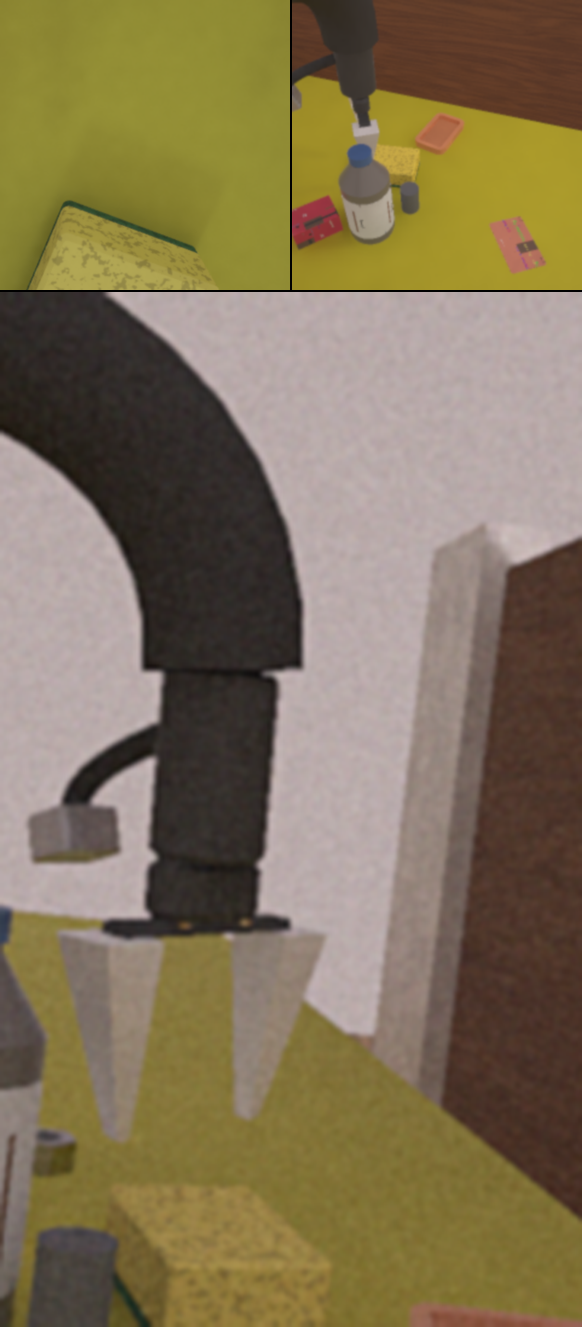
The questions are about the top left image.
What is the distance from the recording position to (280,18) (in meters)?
0.171

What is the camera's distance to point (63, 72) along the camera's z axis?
0.162 m

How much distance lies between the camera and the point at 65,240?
14.0 centimetres

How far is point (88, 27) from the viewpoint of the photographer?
16.0cm

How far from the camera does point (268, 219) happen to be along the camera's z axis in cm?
19.1

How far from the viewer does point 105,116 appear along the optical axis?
169 millimetres
